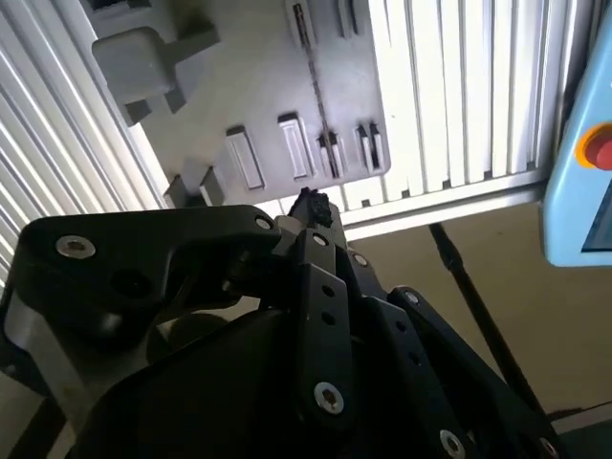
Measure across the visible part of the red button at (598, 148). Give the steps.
Physical size ≈ 2.6 cm
Opposite edges: (598, 134), (598, 167)
Size in pixels = 167 - 134 = 33 px
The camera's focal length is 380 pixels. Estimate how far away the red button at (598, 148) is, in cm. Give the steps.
Depth = focal length × physical size / size in pixels = 380 × 2.6 / 33 = 29.9 cm
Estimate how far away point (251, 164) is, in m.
0.340
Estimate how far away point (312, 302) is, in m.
0.084
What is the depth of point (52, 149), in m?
0.343
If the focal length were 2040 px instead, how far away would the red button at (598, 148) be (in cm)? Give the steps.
Depth = focal length × physical size / size in pixels = 2040 × 2.6 / 33 = 160.7 cm
